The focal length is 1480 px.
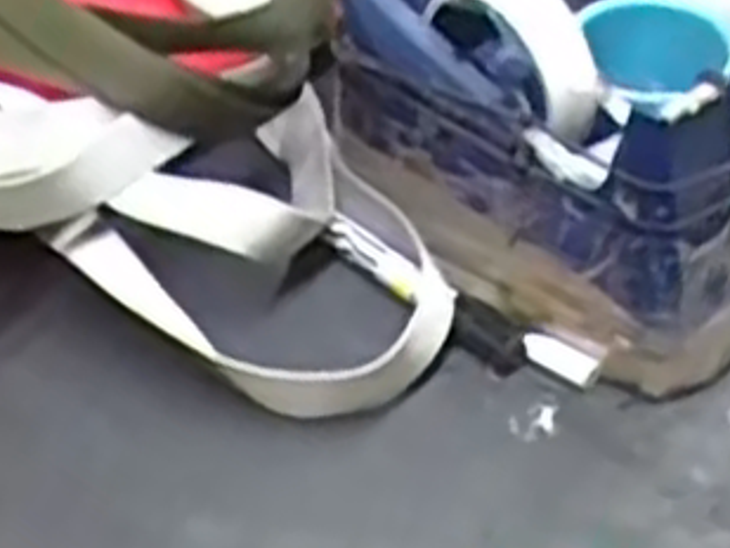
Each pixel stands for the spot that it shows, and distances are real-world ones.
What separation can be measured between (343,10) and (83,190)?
13.1 cm

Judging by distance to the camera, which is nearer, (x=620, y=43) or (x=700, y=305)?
(x=700, y=305)

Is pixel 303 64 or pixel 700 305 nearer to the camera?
pixel 700 305

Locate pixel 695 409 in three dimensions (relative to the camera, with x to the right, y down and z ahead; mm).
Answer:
(129, 53, 568)

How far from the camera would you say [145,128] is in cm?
63.8

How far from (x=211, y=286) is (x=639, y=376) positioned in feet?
0.583

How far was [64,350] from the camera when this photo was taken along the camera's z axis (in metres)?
0.617

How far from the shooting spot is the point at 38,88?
0.641 m

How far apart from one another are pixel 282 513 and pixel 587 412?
126 mm

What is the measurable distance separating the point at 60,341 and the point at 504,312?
0.600 feet

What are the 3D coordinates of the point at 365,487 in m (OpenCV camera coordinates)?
(0.000, 0.077, 0.534)

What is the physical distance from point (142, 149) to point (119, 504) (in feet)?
0.520

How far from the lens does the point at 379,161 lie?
0.639 metres

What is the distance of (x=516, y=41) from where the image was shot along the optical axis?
1.927 feet

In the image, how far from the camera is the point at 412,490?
1.745 ft

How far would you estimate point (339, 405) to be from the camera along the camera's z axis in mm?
585

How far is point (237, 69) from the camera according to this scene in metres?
0.635

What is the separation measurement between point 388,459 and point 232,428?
2.67 inches

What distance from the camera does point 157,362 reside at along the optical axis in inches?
23.93

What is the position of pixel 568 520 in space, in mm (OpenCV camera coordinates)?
(73, 88, 523)
